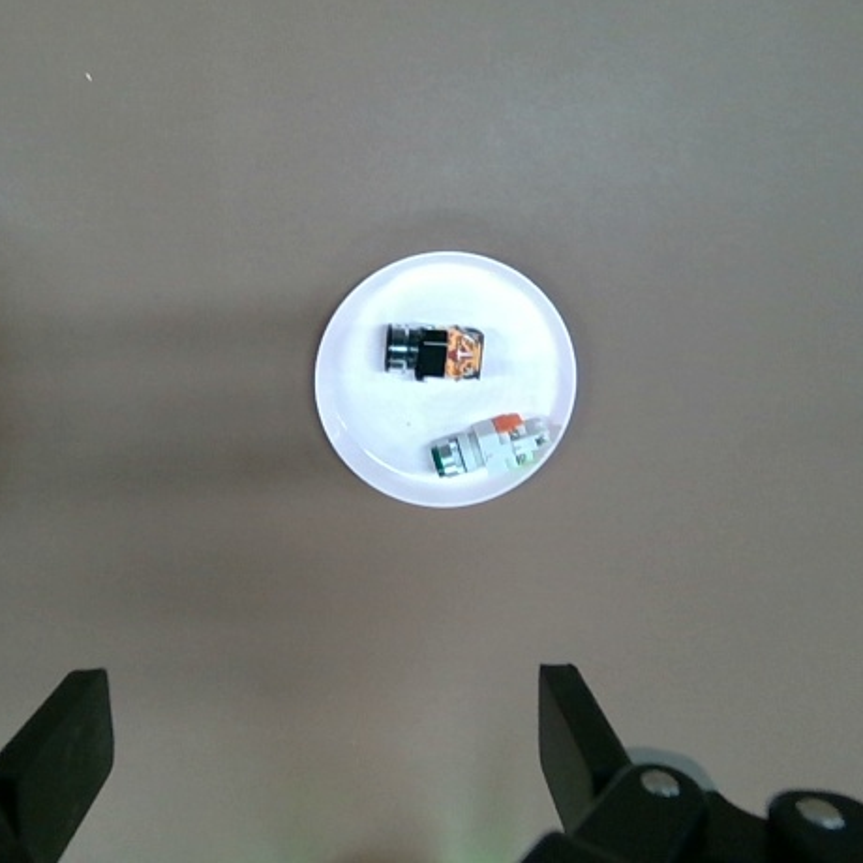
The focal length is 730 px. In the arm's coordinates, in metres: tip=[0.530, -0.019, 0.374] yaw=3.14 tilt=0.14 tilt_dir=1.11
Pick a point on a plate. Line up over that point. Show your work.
Plate: at (441, 291)
Going straight down, the gripper lands at: (384, 371)
Gap right in the picture ≈ 0.041 m
Gap up in the picture ≈ 0.057 m
Picture right, in the arm's axes = (cos(yaw), sin(yaw)) = (cos(3.14), sin(3.14)) = (-1.000, 0.002)
Picture up, in the arm's axes = (-sin(yaw), cos(yaw)) = (-0.002, -1.000)
Move = gap right · picture right + gap up · picture up = 0.041 · (-1.000, 0.002) + 0.057 · (-0.002, -1.000) = (-0.041, -0.057) m
Goal = tip + move = (0.530, -0.019) + (-0.041, -0.057) = (0.489, -0.076) m
Distance to move = √((-0.041)² + (-0.057)²) = 0.070 m
Lined up before the move (within 0.02 m)? 0.070 ≥ 0.02, so no
